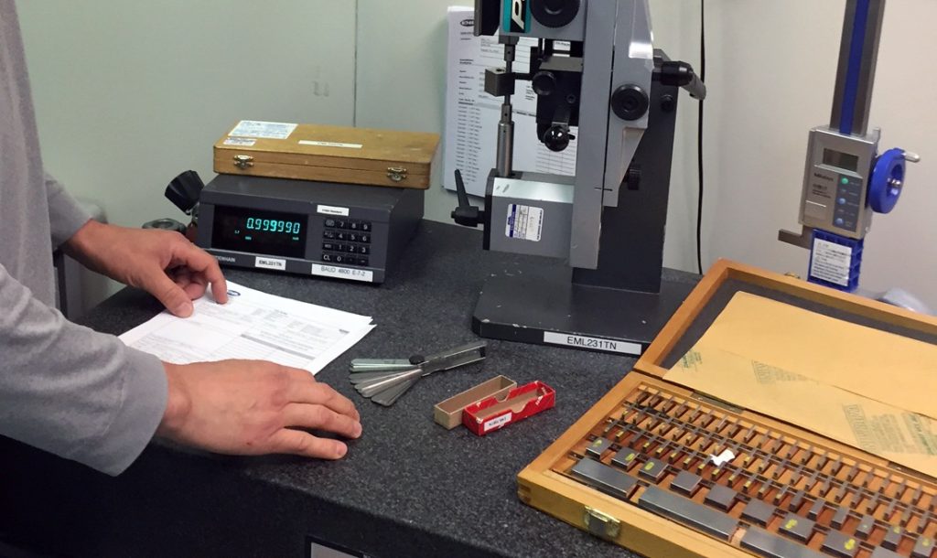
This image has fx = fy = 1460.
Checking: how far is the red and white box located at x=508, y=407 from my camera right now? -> ~1.4 m.
